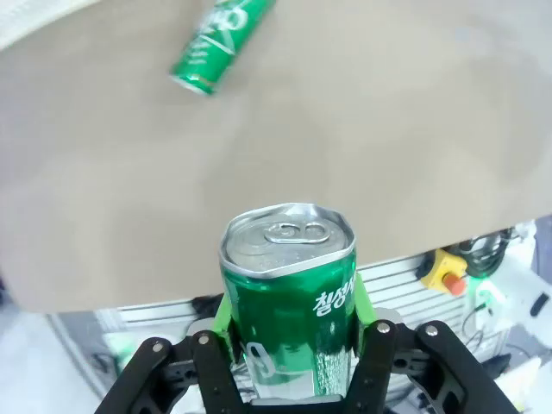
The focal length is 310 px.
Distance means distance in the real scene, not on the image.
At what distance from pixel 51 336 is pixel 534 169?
2102 millimetres

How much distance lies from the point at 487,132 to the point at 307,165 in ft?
0.921

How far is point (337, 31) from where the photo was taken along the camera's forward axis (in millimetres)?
316

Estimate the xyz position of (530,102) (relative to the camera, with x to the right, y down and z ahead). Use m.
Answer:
(0.412, -0.180, 0.367)

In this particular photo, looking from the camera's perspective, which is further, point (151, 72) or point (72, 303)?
point (72, 303)

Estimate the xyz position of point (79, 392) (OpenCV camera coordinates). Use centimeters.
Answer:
(-119.6, 109.2, 138.9)

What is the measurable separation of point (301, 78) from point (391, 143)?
0.452ft

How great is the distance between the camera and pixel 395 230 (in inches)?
16.19

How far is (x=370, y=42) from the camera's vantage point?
1.061 feet

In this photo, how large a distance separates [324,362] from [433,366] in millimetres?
45

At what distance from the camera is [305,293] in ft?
0.333

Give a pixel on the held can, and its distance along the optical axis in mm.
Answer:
[291,298], 102 mm

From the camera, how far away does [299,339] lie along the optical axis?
0.353 ft

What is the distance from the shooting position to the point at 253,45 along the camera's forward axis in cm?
31.3

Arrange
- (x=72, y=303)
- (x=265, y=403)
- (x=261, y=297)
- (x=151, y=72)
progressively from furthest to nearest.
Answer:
(x=72, y=303) → (x=151, y=72) → (x=261, y=297) → (x=265, y=403)

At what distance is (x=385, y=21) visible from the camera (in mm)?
315

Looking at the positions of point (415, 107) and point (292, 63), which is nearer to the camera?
point (292, 63)

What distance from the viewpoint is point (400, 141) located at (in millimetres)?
370
